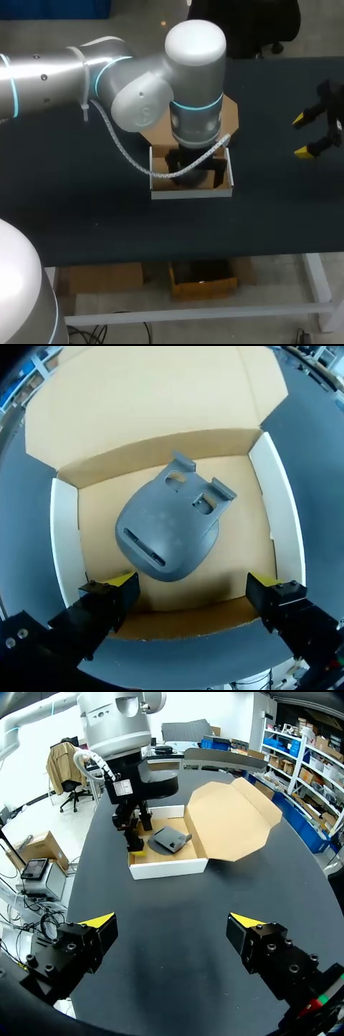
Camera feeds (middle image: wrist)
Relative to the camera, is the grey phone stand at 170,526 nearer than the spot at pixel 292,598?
No
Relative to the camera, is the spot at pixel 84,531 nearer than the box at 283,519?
No
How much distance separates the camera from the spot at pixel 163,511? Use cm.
12.1 cm
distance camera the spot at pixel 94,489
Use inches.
5.9 in
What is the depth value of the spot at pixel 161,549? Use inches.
4.6 in
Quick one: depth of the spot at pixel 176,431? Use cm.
10.5 cm
